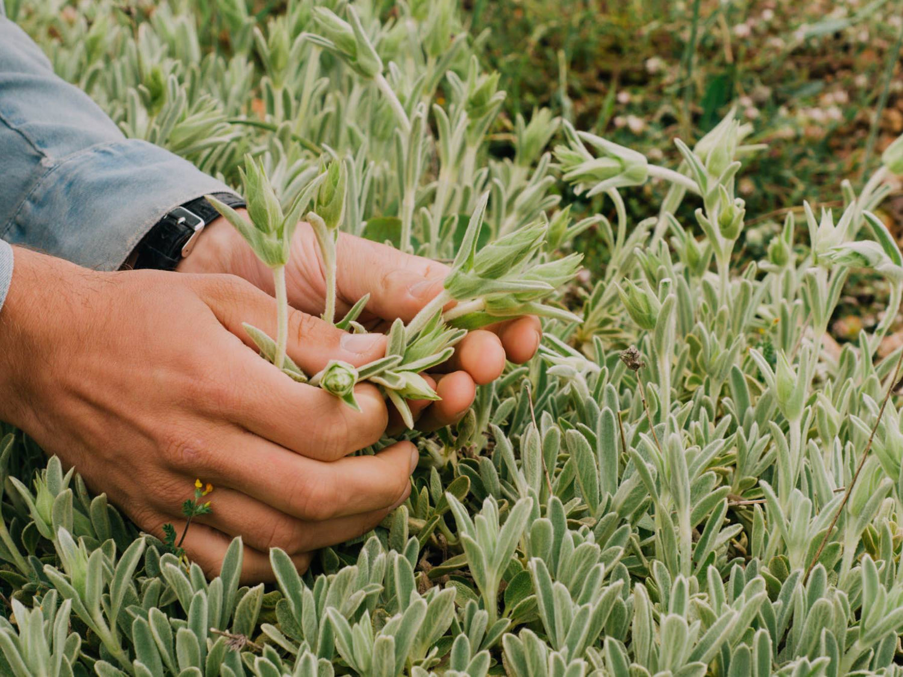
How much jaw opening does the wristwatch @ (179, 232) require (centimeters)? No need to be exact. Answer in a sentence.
Edge to edge, the wristwatch @ (179, 232) spans 2 centimeters.
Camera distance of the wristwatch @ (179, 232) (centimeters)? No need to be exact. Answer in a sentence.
From the viewpoint of this photo, the wristwatch @ (179, 232) is 56 centimeters away.
